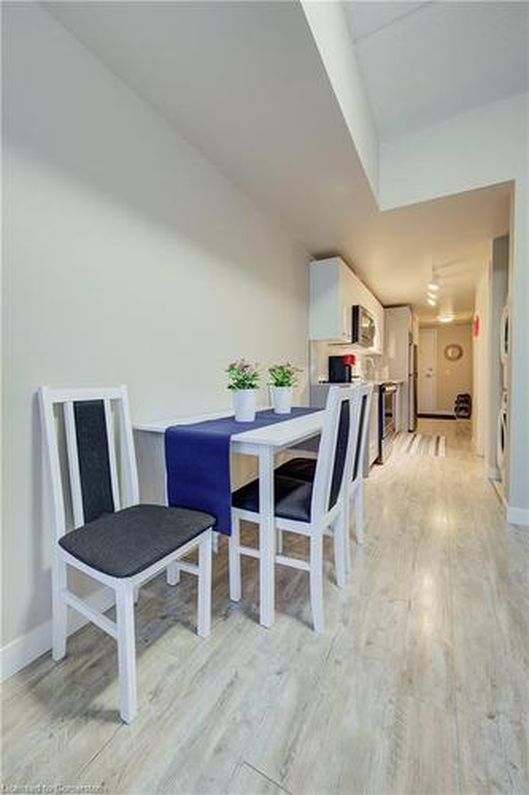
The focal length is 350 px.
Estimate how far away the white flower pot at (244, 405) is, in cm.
187.9
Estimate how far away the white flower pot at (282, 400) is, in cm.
223.2
